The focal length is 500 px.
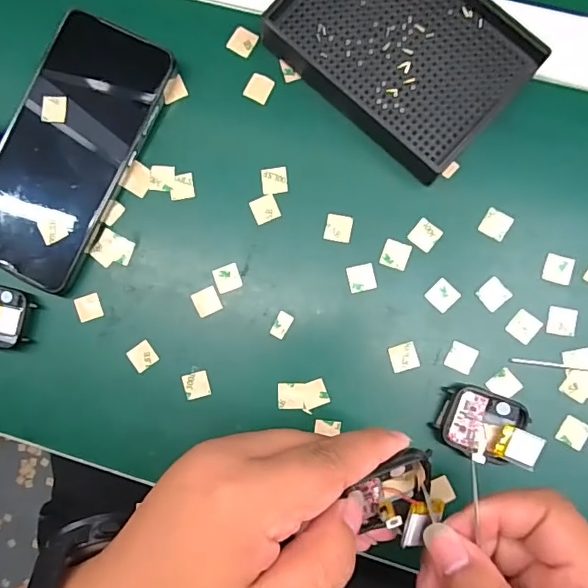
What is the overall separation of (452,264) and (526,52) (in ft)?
0.41

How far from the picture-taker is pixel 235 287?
0.31 meters

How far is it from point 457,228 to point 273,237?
0.11 meters

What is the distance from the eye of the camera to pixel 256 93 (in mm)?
318

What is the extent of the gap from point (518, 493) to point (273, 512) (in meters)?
0.12

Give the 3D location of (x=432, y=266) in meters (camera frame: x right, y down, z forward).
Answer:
(0.081, -0.016, 0.307)

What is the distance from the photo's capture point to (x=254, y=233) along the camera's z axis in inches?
12.23

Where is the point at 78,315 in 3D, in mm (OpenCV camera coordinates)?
(-137, 14, 306)

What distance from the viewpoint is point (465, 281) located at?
1.003 ft

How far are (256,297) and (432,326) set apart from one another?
0.11m

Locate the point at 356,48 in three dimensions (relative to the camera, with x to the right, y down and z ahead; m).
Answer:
(0.035, -0.142, 0.306)

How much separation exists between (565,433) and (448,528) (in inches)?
4.79

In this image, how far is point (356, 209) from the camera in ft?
1.02

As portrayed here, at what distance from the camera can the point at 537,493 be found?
218 millimetres

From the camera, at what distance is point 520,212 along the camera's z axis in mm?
308

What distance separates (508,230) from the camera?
30.9 centimetres

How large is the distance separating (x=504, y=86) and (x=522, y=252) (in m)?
0.10

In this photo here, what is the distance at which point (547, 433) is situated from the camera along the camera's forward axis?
296mm
